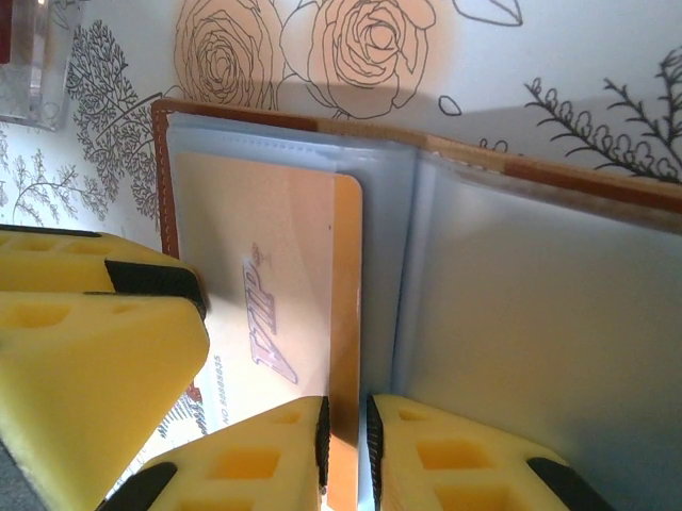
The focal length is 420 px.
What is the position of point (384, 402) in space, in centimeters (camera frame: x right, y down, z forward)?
(0.8, 3.0, 8.3)

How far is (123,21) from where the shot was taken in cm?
11.9

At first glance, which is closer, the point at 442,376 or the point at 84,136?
the point at 442,376

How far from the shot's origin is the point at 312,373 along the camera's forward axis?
0.303 ft

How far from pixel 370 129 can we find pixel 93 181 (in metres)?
0.131

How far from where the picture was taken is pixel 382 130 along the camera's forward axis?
0.080 metres

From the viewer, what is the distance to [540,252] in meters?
0.061

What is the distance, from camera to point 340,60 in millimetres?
81

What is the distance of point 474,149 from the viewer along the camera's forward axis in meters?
0.069

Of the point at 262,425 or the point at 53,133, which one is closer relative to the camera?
the point at 262,425

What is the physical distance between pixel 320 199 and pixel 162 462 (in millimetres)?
50

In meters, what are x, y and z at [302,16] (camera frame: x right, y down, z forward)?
(-0.008, -0.048, 0.083)

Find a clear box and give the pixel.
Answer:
(27, 52)

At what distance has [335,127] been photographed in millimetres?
86

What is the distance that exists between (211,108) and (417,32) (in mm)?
57

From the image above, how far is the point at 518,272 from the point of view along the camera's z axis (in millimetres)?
63

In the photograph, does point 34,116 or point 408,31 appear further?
point 34,116

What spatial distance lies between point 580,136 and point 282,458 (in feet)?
0.219
